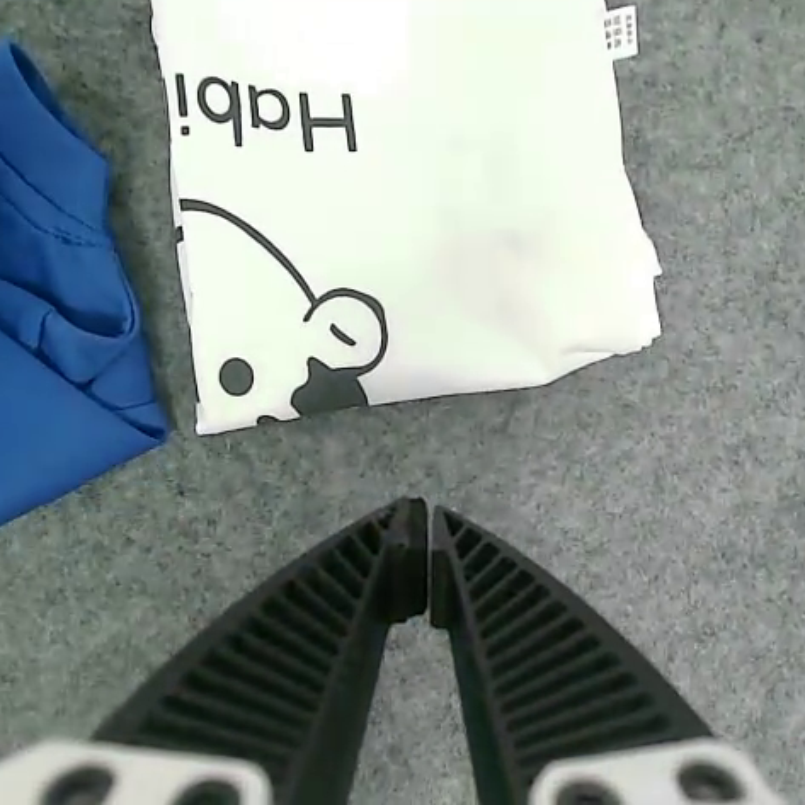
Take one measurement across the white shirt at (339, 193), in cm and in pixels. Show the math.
True size ≈ 13.8 cm
Endpoints: (174, 212), (623, 162)
Size in pixels = √((623 − 174)² + (212 − 162)²) = 452 px
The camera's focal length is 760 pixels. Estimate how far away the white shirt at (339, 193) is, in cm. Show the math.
Distance from the camera = focal length × true size / size in pixels = 760 × 13.8 / 452 = 23.2 cm
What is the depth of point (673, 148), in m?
0.280
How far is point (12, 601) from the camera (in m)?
0.224
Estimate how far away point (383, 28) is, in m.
0.246
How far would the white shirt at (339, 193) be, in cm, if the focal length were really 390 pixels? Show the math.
Distance from the camera = focal length × true size / size in pixels = 390 × 13.8 / 452 = 11.9 cm
